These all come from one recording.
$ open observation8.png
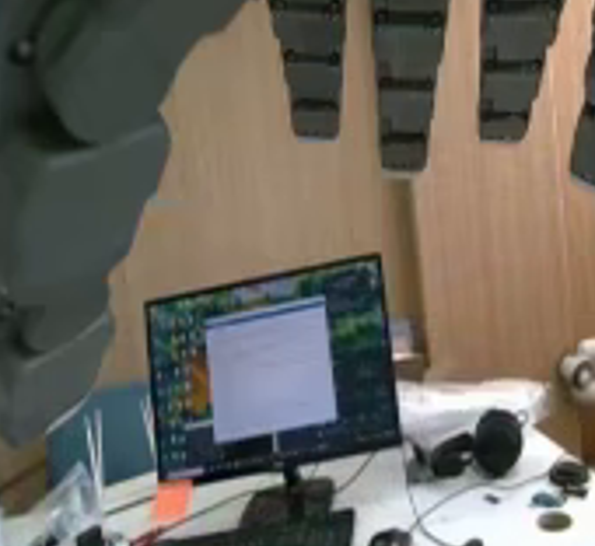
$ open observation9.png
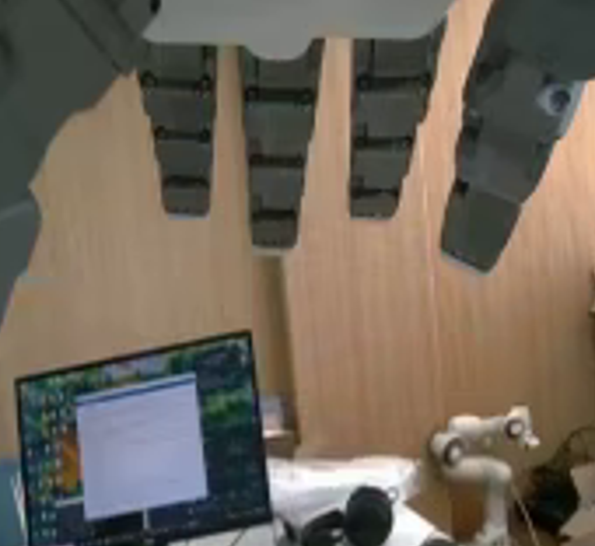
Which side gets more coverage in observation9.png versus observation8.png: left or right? right
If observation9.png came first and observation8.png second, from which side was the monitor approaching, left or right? left
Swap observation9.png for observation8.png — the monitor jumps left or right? right
